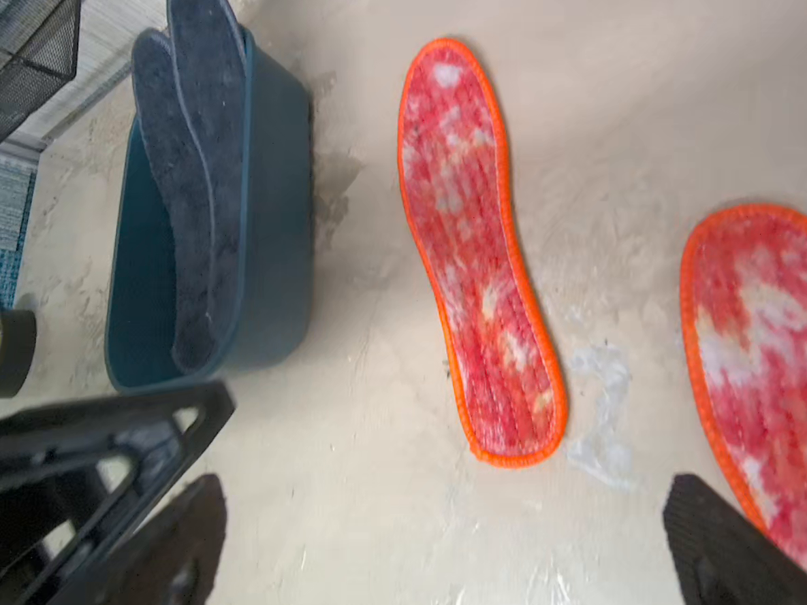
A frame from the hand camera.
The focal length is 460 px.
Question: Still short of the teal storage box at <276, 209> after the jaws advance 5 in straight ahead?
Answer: Yes.

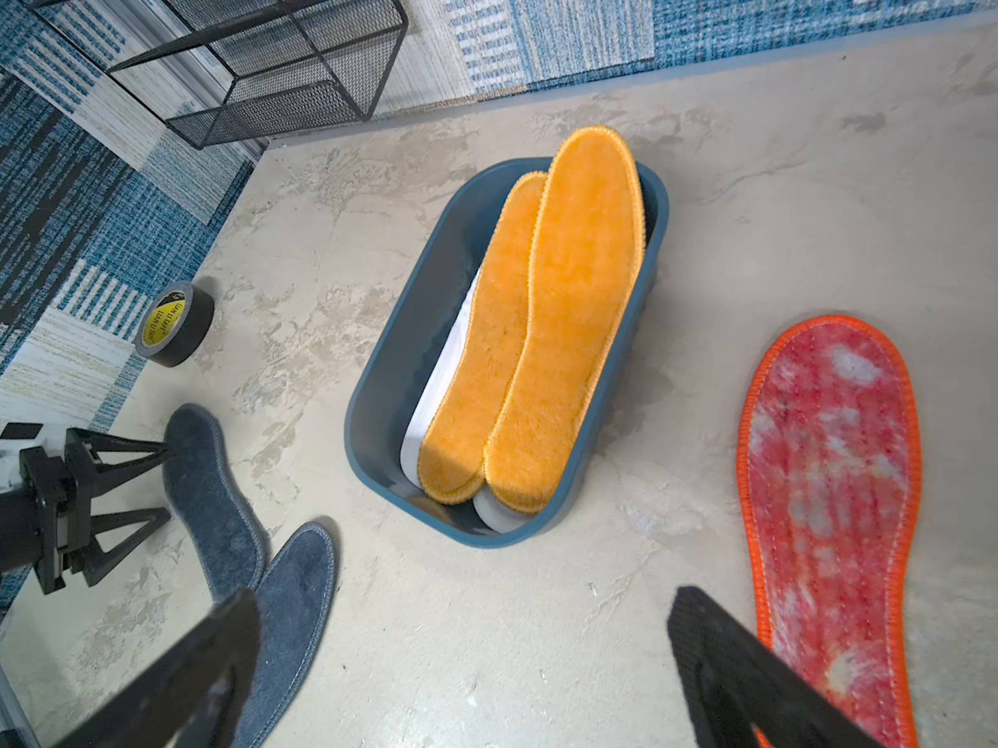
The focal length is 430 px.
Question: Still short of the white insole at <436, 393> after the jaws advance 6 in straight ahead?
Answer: Yes.

